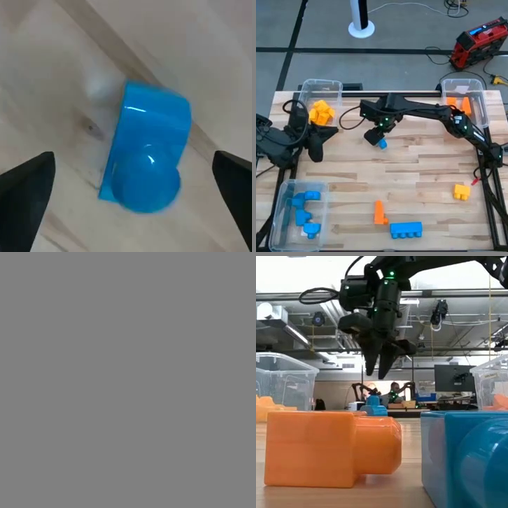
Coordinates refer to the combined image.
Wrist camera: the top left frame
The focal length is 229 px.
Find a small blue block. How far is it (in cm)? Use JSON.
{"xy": [147, 157], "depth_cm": 9.0}
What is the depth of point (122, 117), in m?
0.101
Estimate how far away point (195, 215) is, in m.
0.161
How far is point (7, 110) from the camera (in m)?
0.144
